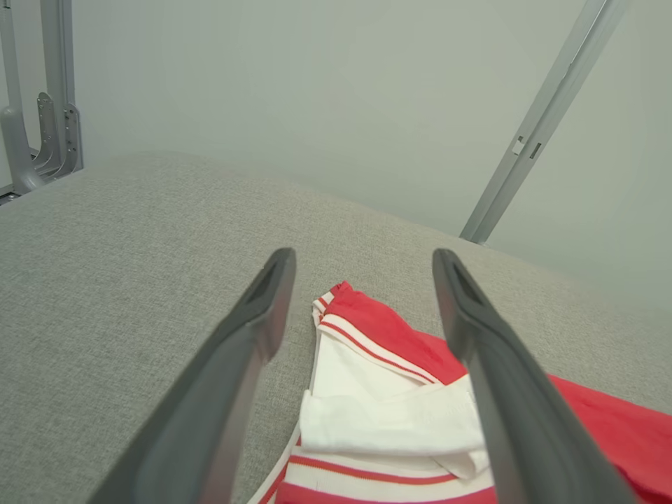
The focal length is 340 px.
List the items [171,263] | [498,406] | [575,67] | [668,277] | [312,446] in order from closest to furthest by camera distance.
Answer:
[498,406] → [312,446] → [171,263] → [575,67] → [668,277]

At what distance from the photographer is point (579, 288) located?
459 mm

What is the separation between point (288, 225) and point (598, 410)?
32.9 cm

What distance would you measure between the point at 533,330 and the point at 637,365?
0.132 m

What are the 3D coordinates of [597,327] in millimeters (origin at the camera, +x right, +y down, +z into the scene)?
(309, 89, 387)

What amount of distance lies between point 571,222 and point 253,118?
0.675 meters

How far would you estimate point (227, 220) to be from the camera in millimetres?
349

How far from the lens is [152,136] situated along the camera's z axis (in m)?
0.741

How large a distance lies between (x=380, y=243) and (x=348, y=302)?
0.135 meters

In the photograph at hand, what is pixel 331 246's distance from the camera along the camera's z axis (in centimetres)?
36.0

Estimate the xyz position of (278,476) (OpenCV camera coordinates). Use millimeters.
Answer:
(-30, 118, 184)

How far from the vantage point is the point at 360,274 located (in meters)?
0.334

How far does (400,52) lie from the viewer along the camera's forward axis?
563mm

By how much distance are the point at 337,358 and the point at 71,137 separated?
86.4cm

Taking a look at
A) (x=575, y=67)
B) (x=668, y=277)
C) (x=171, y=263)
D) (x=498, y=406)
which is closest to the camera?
(x=498, y=406)

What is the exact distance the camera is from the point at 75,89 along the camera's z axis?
71.6 cm

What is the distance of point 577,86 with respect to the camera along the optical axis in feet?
1.763

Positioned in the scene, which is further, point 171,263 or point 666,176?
point 666,176

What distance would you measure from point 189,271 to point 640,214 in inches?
31.61

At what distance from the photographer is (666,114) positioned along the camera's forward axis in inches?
20.92

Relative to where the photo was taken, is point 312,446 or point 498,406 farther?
point 312,446

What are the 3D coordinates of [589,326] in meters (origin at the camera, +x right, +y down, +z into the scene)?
(0.293, 0.087, 0.380)

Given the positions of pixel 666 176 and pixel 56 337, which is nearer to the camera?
pixel 56 337
